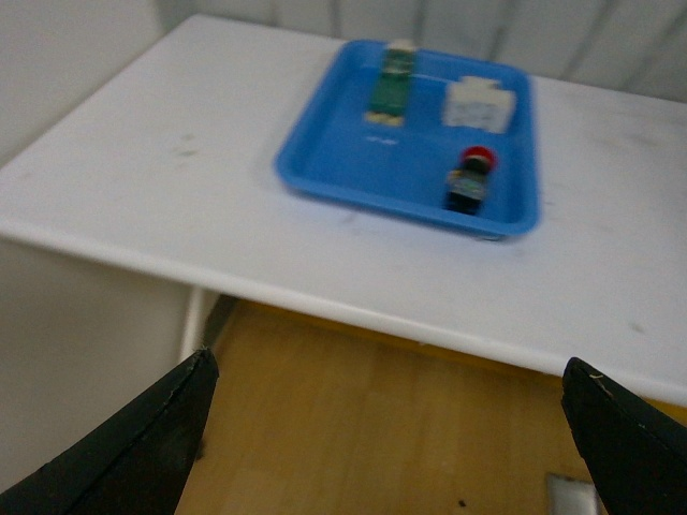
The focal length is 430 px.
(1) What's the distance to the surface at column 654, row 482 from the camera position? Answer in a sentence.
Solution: The range from the camera to the surface at column 654, row 482 is 2.9 inches.
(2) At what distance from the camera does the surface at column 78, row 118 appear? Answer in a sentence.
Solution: Judging by eye, the surface at column 78, row 118 is 20.6 inches from the camera.
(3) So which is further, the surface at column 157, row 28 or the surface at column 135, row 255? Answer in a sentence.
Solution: Comparing the surface at column 157, row 28 with the surface at column 135, row 255, the object at greater depth is the surface at column 157, row 28.
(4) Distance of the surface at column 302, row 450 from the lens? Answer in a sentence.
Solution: The depth of the surface at column 302, row 450 is 35.2 inches.
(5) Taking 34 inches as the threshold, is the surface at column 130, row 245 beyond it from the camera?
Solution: No.
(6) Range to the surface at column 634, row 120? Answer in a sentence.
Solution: Along the camera's viewing axis, the surface at column 634, row 120 is 23.2 inches out.
